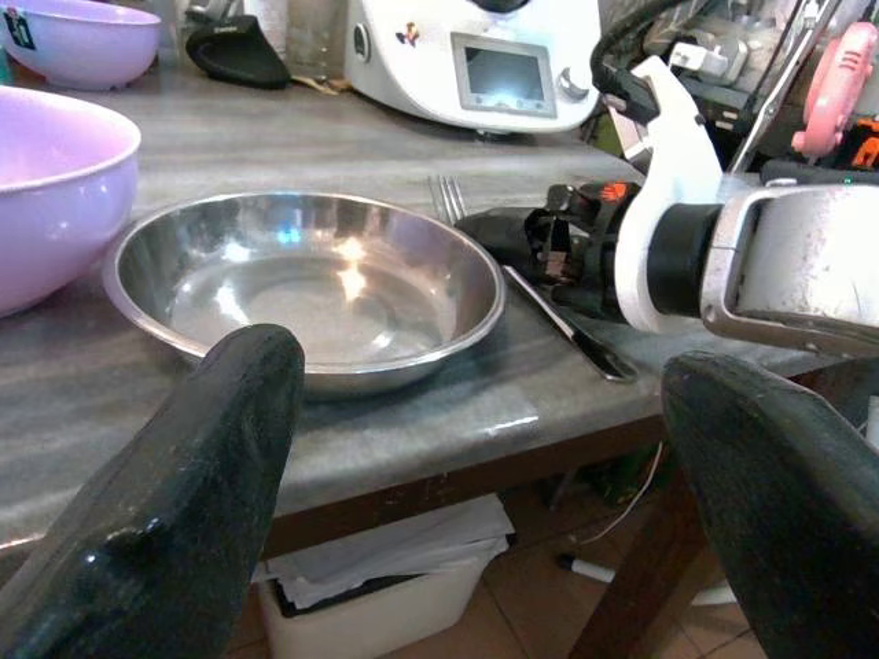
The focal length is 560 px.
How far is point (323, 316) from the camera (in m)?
0.25
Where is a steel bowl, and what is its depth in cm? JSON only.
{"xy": [386, 291], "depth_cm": 27.3}
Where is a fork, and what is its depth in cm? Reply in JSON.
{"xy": [611, 367], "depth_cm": 24.8}
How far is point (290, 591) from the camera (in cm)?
61.3
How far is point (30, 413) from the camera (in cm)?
17.8
